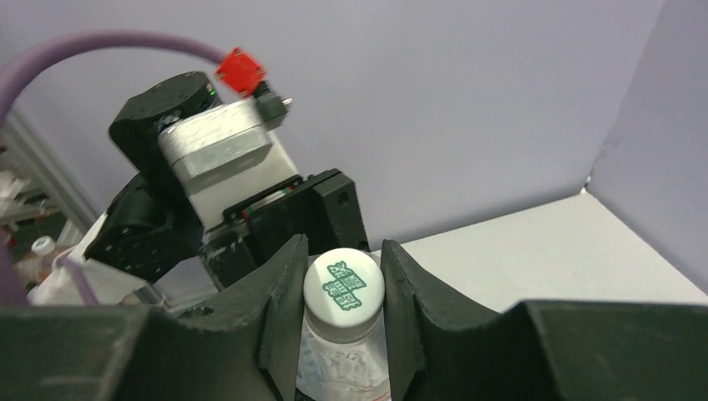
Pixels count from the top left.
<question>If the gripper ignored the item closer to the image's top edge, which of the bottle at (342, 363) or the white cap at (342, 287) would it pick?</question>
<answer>the bottle</answer>
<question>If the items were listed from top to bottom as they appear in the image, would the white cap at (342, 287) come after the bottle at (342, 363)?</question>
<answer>no</answer>
